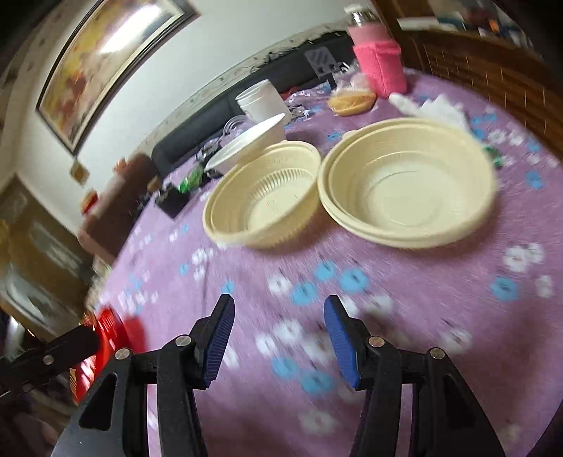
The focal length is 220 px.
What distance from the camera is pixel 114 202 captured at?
3.962 feet

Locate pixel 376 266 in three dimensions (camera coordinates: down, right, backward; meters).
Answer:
(0.018, 0.075, -0.153)

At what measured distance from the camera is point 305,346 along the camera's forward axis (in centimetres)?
14.5

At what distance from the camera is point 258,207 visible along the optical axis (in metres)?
0.28

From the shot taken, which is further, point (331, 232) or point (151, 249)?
point (151, 249)

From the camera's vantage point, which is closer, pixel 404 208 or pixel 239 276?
pixel 404 208

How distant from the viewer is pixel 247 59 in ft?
3.72

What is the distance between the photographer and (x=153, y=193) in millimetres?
388

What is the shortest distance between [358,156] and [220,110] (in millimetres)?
1403

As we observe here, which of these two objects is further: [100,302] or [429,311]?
[100,302]

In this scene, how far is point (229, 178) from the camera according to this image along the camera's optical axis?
271mm

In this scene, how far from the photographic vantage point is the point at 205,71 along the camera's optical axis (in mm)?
1176

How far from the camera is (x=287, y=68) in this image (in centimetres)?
104.4

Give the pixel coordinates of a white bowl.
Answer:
(246, 144)

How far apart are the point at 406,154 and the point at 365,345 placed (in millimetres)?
190

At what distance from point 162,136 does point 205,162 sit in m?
1.62

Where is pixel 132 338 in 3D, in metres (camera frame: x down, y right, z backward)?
(0.155, -0.236, -0.266)

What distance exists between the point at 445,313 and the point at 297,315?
0.368 ft
